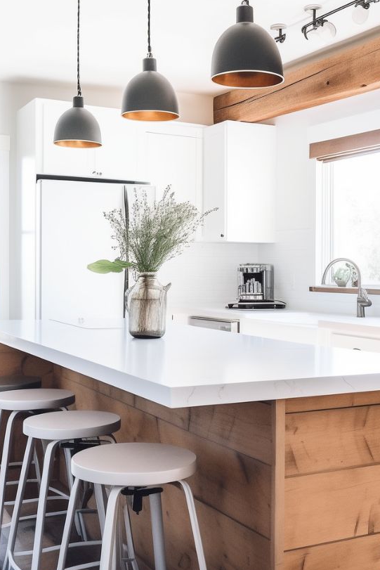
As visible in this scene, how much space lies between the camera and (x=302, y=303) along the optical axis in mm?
6079

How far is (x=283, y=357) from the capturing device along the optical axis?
8.14ft

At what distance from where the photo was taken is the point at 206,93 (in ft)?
22.8

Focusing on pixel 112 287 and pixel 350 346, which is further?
pixel 112 287

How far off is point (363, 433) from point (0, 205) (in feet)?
16.9

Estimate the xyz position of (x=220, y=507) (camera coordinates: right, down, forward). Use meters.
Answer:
(0.09, 0.66, 2.31)

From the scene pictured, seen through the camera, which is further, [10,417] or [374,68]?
[374,68]

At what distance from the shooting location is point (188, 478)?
2.48m

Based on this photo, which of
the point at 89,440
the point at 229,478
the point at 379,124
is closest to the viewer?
the point at 229,478

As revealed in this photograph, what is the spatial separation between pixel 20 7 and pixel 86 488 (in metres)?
2.80

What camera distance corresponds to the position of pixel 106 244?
6051mm

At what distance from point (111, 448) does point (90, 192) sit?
13.1ft

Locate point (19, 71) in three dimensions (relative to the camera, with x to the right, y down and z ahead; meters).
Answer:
(-1.33, -1.69, 6.24)

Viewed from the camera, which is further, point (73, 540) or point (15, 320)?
point (15, 320)

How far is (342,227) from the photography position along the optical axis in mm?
5725

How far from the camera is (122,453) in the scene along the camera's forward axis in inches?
88.5

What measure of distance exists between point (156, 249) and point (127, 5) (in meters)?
2.05

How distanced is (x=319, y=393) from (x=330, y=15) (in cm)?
318

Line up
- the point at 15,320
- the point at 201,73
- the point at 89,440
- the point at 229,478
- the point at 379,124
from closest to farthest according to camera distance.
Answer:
the point at 229,478 → the point at 89,440 → the point at 15,320 → the point at 379,124 → the point at 201,73

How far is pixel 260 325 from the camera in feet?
17.3

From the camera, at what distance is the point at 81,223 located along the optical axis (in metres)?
6.03

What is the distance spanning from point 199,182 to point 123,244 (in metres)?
3.35

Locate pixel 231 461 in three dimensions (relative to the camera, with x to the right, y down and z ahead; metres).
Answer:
(0.12, 0.51, 2.23)
